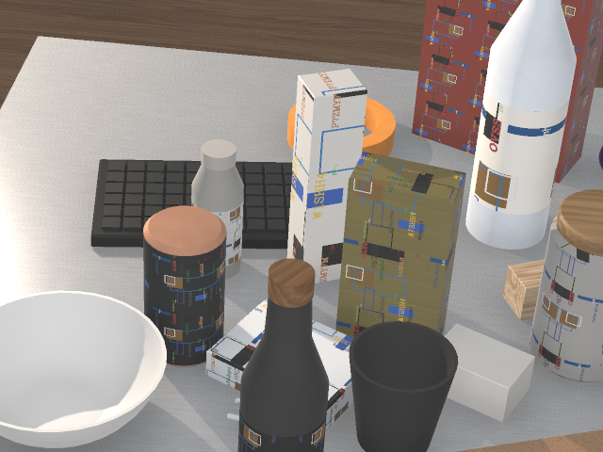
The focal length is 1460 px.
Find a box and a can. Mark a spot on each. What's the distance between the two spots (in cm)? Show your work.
Box: pixel (324, 167), depth ~ 123.1 cm
Can: pixel (185, 281), depth ~ 114.5 cm
Offset across the image ~ 14.5 cm
Depth offset = 123.1 - 114.5 = 8.6 cm
Straight-line distance = sqrt(offset across the image**2 + depth offset**2) = sqrt(14.5**2 + 8.6**2) = 16.9 cm
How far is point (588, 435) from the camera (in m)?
1.087
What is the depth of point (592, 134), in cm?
154.1
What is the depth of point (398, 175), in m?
1.155
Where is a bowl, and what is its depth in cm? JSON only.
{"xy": [74, 367], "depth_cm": 118.5}
